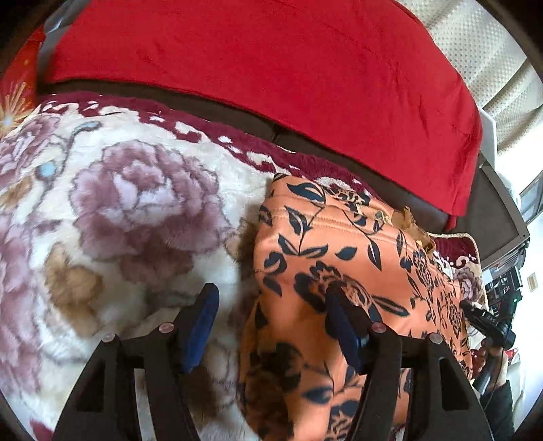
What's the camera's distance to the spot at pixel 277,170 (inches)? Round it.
10 inches.
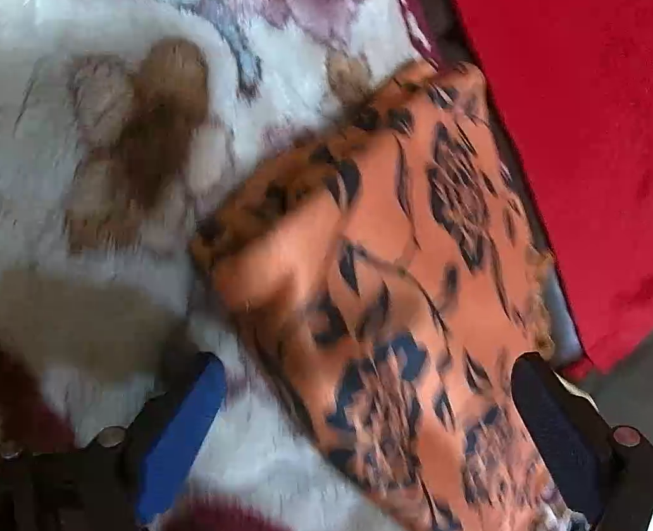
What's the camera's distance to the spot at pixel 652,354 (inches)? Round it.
33 inches.
